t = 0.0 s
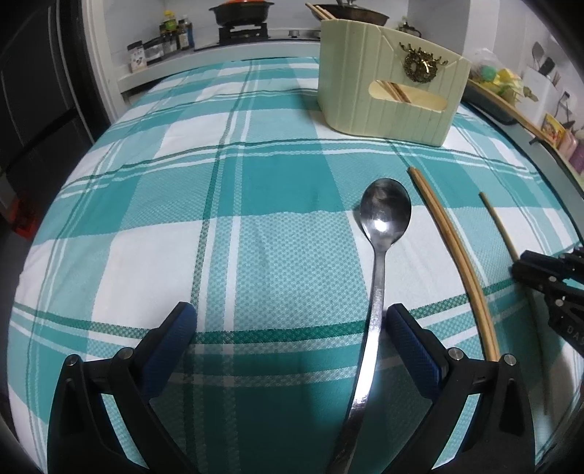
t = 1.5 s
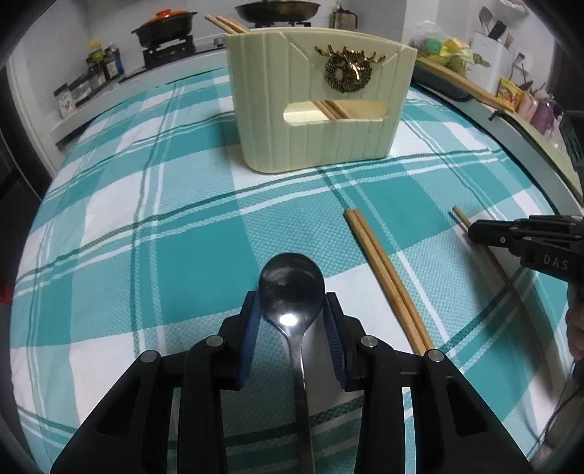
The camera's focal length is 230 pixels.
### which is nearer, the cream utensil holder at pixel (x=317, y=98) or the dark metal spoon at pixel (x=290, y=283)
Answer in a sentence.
From the camera's viewpoint, the closer of the cream utensil holder at pixel (x=317, y=98) and the dark metal spoon at pixel (x=290, y=283) is the dark metal spoon.

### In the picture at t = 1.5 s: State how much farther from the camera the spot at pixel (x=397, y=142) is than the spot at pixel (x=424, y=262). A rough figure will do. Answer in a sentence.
Compared with the spot at pixel (x=424, y=262), the spot at pixel (x=397, y=142) is farther from the lens by 9 centimetres.

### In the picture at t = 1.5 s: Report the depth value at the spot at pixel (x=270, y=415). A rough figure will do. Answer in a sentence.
The camera sees the spot at pixel (x=270, y=415) at a depth of 9 centimetres.

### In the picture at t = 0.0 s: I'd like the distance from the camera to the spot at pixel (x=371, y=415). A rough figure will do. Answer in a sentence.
From the lens, the spot at pixel (x=371, y=415) is about 8 centimetres away.

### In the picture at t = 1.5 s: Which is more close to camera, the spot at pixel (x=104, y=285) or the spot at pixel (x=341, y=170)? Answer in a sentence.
Between the spot at pixel (x=104, y=285) and the spot at pixel (x=341, y=170), the one that comes first in depth is the spot at pixel (x=104, y=285).

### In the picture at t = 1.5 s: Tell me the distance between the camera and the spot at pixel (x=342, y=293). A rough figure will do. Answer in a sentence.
The spot at pixel (x=342, y=293) has a depth from the camera of 13 centimetres.

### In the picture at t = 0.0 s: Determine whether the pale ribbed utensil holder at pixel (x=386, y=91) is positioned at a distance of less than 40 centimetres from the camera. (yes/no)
Yes

